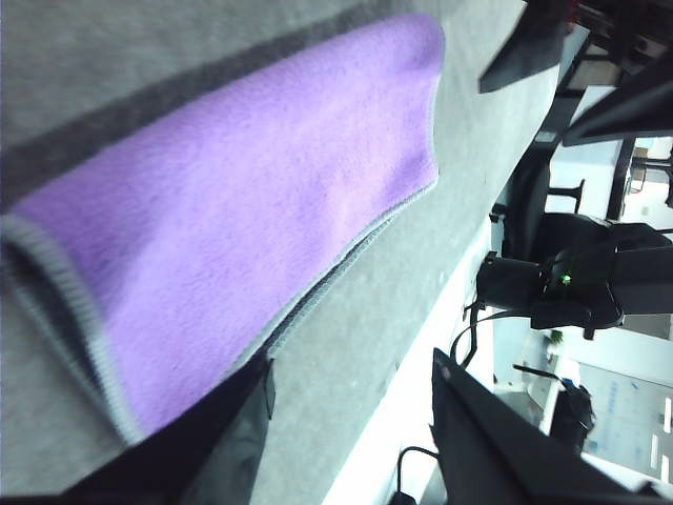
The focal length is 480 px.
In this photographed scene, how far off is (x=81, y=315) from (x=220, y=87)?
0.315 ft

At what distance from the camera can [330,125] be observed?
0.225 metres

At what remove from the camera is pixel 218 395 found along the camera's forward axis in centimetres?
9.8

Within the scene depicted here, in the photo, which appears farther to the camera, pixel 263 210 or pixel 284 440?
pixel 284 440

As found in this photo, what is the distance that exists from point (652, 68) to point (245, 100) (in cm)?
20.3

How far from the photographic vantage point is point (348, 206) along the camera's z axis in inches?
10.02

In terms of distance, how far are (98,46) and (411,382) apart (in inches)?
14.52

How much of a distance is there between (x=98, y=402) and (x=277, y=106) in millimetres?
117

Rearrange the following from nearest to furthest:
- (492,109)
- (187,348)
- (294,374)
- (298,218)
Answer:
(187,348) < (298,218) < (294,374) < (492,109)

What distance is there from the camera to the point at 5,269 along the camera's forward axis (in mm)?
123

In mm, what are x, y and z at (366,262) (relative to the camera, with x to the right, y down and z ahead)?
(11, 7, 311)

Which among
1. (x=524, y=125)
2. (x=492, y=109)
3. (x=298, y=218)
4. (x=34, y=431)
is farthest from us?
(x=524, y=125)

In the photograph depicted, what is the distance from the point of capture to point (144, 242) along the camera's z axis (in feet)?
0.446

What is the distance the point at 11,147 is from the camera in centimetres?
12.1

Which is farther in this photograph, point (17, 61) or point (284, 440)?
point (284, 440)

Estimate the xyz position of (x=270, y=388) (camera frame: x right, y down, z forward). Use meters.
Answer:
(-0.019, 0.034, 0.117)

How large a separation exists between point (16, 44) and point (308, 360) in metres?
0.197

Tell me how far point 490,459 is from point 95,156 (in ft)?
0.429

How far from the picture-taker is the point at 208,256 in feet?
0.557

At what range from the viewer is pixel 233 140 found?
6.40 inches

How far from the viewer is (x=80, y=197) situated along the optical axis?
0.384 feet

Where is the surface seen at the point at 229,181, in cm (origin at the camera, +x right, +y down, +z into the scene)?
(-4.3, -2.5, 16.9)

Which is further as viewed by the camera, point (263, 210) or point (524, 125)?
point (524, 125)
